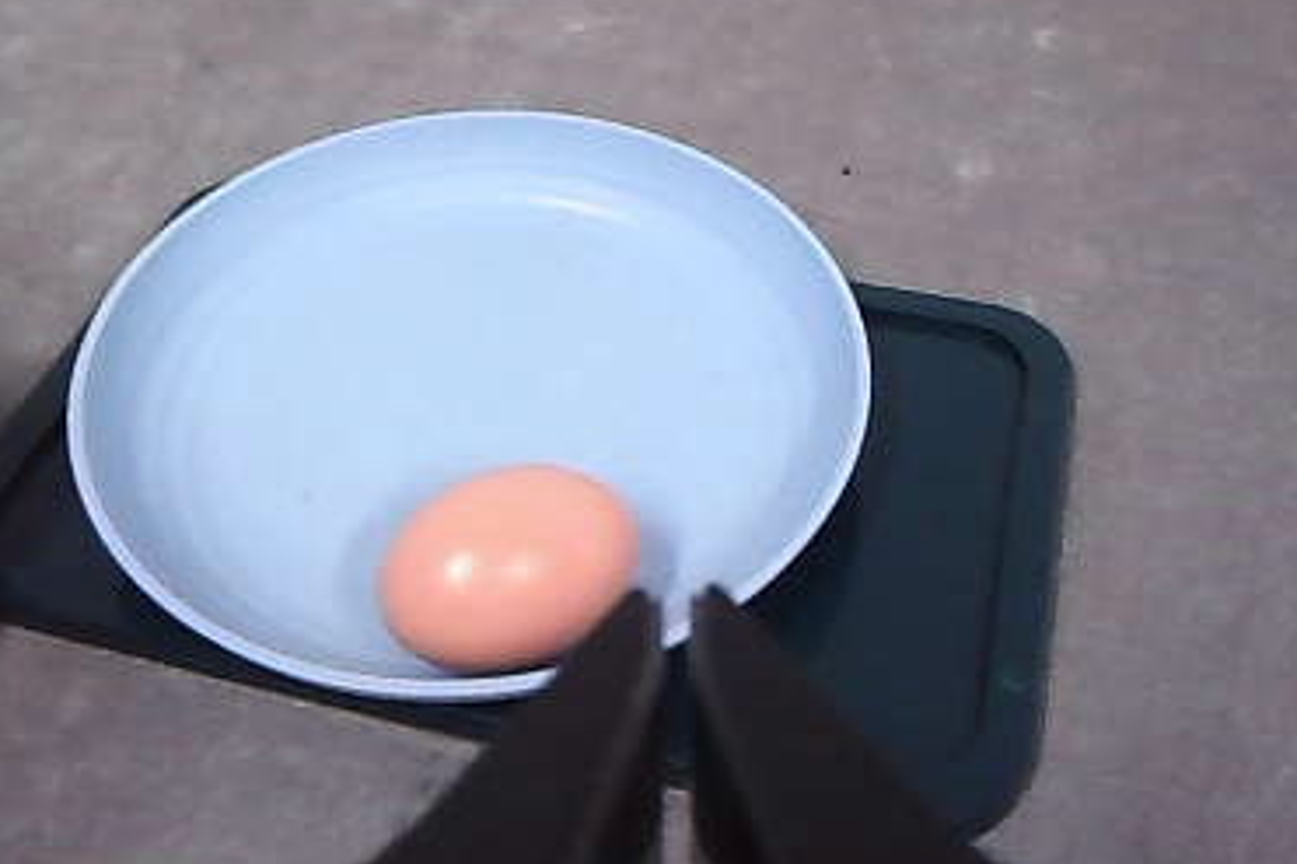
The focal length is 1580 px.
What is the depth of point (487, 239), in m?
0.465
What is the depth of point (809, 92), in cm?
54.8
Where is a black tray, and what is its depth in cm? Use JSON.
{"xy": [914, 606], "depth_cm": 38.2}
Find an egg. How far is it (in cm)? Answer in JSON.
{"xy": [505, 571], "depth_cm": 33.9}
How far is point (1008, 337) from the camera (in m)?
0.445
